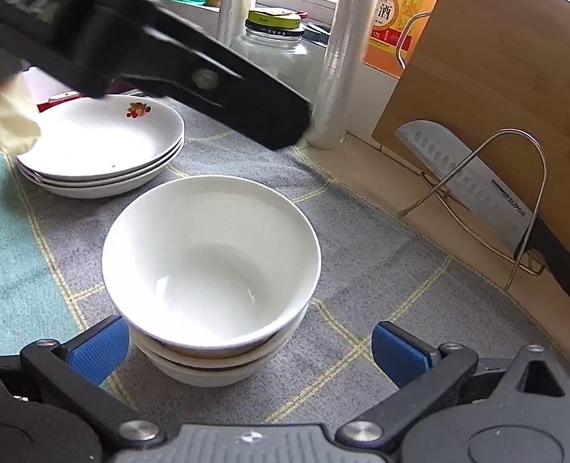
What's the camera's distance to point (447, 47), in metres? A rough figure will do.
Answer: 0.34
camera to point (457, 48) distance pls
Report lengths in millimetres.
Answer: 338
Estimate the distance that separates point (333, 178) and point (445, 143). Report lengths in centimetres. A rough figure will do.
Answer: 14
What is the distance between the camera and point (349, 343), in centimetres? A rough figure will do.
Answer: 27
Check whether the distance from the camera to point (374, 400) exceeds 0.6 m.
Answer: no
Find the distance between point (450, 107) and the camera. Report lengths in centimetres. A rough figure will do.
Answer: 35
